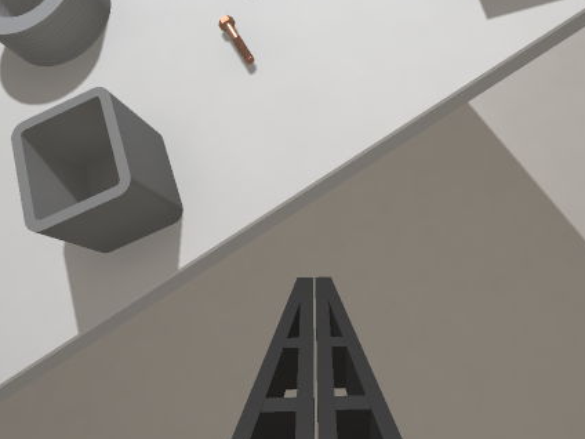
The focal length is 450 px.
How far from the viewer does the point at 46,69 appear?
0.461 meters

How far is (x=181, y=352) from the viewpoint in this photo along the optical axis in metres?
1.237

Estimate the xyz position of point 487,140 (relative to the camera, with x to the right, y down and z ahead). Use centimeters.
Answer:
(52.4, -21.2, 117.1)

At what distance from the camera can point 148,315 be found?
4.239ft

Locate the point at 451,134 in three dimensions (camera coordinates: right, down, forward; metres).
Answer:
(0.436, -0.232, 1.201)

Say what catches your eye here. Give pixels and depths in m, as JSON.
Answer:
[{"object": "bolt", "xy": [236, 39], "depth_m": 0.400}, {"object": "bin", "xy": [86, 167], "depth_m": 0.411}]

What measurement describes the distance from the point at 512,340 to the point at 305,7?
0.935 m

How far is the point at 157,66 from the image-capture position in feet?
1.400

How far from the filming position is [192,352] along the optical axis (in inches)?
48.38

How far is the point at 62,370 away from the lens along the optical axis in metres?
1.315

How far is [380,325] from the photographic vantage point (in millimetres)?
1118

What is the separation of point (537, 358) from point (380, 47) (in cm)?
92.7

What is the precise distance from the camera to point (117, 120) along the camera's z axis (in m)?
0.331
